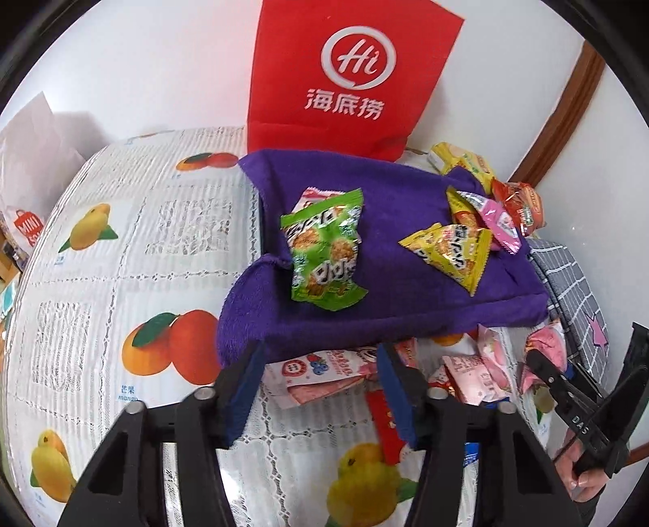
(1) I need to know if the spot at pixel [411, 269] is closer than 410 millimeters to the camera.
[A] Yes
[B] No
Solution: A
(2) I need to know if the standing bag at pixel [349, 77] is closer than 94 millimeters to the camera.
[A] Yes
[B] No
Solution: B
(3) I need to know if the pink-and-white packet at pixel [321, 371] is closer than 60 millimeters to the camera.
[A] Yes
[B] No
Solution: B
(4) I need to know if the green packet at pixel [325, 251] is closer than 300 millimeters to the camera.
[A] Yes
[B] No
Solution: A
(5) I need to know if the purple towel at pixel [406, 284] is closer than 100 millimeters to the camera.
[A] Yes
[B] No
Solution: B
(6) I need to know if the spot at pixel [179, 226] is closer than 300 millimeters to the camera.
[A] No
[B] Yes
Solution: B
